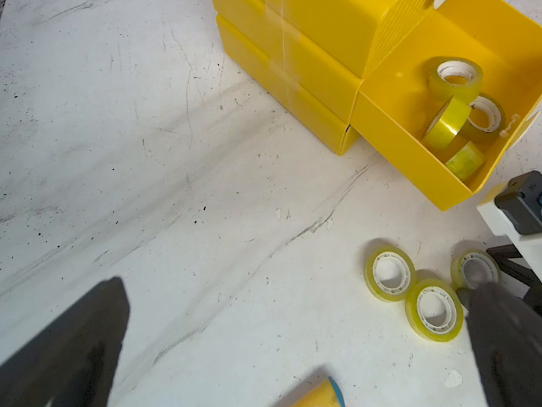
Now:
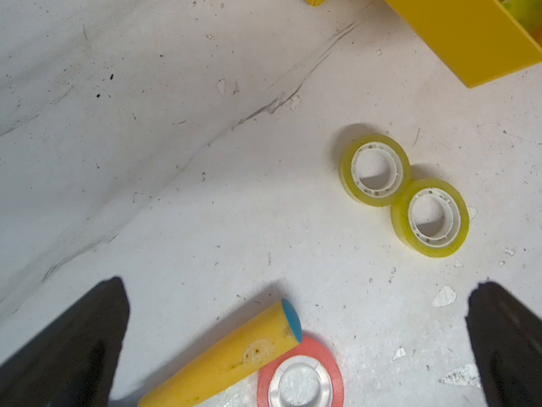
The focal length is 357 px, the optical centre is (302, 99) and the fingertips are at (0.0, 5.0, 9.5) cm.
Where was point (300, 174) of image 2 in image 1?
[336, 278]
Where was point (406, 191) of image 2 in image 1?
[414, 289]
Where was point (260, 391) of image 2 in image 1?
out of view
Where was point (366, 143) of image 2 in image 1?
[382, 253]
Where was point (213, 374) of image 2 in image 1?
out of view
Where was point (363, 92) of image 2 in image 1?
[377, 215]
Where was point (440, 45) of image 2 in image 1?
[420, 185]
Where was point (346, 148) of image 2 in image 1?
[368, 257]
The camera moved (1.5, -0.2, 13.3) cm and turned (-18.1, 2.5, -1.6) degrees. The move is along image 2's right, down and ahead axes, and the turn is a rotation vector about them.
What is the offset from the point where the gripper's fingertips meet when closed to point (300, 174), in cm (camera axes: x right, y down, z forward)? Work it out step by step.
Same point in image 1: (336, 278)
Lens distortion: small, but non-square pixels can throw off triangulation
Depth by eye ≈ 25.6 cm
Right of the camera ≈ -0.1 cm
Down from the camera ≈ 5.0 cm
From the fingertips = (right, down, depth) - fingertips = (-0.1, 5.0, 25.6) - (0.0, 5.0, 9.5) = (-0.1, 0.0, 16.1) cm
Is that point where the fingertips would close? no
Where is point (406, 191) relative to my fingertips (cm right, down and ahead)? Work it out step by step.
Same point in image 1: (414, 289)
Lens distortion: small, but non-square pixels can throw off triangulation
Depth by eye ≈ 24.4 cm
Right of the camera ≈ 7.2 cm
Down from the camera ≈ 5.9 cm
From the fingertips = (right, down, depth) - fingertips = (7.2, 5.9, 24.4) - (0.0, 5.0, 9.5) = (7.2, 0.9, 14.9) cm
Is that point where the fingertips would close? no
